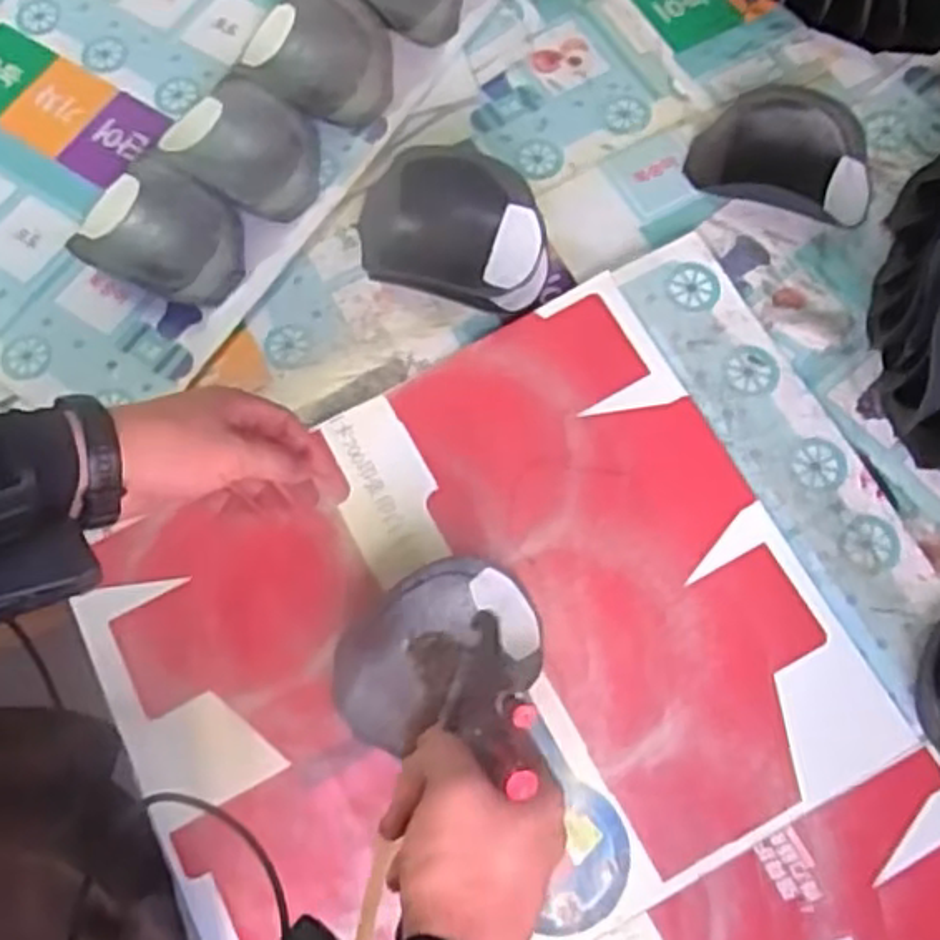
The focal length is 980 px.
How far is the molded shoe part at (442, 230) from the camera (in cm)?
74.6
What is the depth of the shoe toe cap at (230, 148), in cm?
82.7
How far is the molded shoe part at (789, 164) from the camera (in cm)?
76.3
